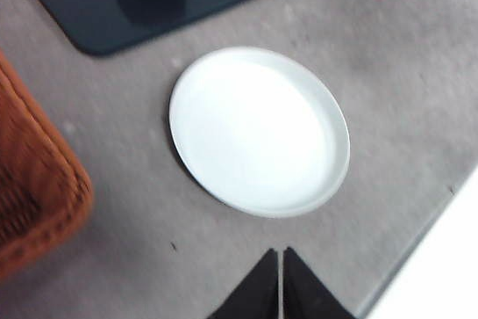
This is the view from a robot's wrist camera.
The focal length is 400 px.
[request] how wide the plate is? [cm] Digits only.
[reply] 19.4
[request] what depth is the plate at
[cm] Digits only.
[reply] 41.3
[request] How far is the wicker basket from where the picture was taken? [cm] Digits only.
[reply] 29.6
